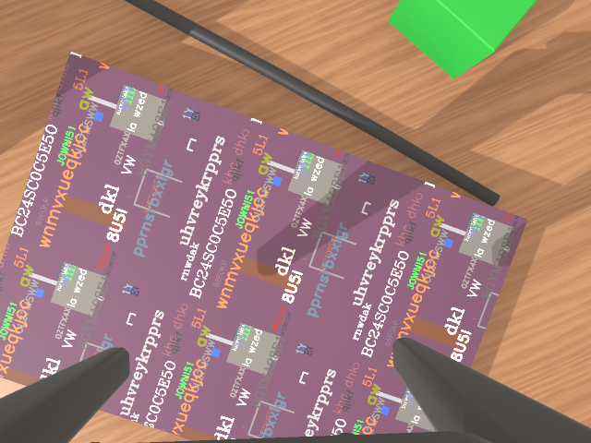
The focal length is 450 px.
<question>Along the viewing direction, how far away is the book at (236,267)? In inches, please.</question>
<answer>7.2 in</answer>
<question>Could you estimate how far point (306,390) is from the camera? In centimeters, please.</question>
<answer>18.8 cm</answer>
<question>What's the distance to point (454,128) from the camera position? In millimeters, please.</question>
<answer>204 mm</answer>
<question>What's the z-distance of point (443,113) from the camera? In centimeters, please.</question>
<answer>20.4 cm</answer>
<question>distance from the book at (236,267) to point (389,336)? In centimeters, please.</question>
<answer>7.0 cm</answer>
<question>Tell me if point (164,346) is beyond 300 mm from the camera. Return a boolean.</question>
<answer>false</answer>
